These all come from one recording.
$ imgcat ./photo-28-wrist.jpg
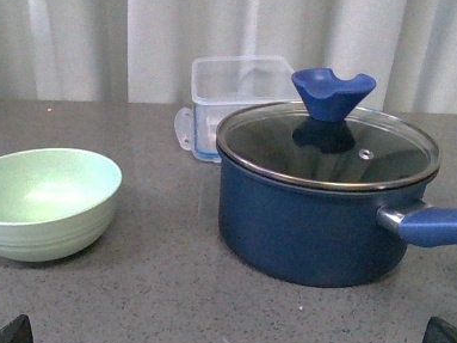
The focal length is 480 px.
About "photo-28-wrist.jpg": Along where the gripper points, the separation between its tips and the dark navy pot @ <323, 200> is 20.1cm.
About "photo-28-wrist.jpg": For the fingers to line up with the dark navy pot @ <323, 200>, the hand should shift 8.6cm to the right.
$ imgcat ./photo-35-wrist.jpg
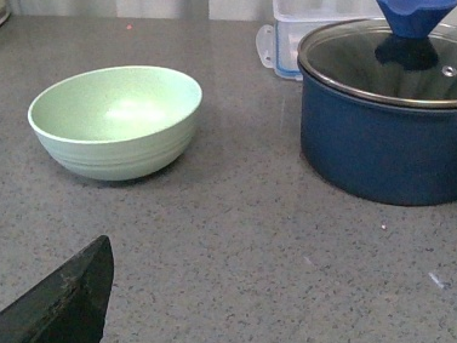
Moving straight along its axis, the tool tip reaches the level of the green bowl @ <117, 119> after 30.8cm.
